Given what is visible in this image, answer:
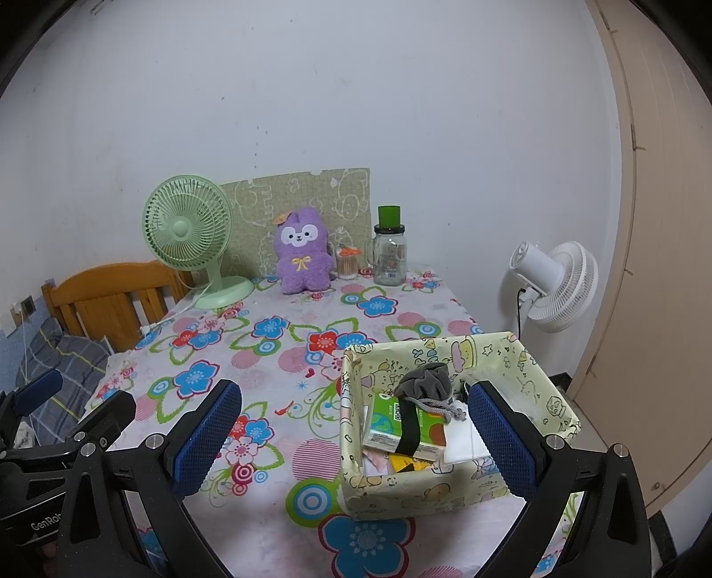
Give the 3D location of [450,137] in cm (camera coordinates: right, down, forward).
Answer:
(27.0, -47.0, 63.3)

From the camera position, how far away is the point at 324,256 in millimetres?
655

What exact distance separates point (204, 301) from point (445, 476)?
649mm

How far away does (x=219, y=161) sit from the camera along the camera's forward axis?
24.47 inches

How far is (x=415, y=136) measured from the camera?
633 millimetres

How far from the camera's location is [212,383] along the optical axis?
374 millimetres

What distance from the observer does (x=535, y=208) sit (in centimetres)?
72.7

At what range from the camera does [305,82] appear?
0.545 metres

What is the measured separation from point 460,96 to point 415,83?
0.136m

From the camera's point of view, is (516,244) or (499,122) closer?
(499,122)

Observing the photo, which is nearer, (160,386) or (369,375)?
(369,375)

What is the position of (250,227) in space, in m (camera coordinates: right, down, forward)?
(-0.292, -0.219, 0.717)

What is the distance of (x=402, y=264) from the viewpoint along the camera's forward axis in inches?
25.30

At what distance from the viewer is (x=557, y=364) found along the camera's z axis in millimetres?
1055

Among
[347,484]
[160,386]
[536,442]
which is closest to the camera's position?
[536,442]

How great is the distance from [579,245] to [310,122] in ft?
2.721

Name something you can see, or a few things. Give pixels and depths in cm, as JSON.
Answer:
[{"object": "purple plush toy", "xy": [304, 251], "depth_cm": 63.6}, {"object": "pale yellow fabric box", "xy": [387, 487], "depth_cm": 14.4}, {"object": "white floor fan", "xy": [556, 285], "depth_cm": 62.5}, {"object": "grey drawstring pouch", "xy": [425, 385], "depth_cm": 25.2}, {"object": "green tissue pack", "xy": [392, 425], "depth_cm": 21.9}]

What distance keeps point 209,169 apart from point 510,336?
2.630 ft
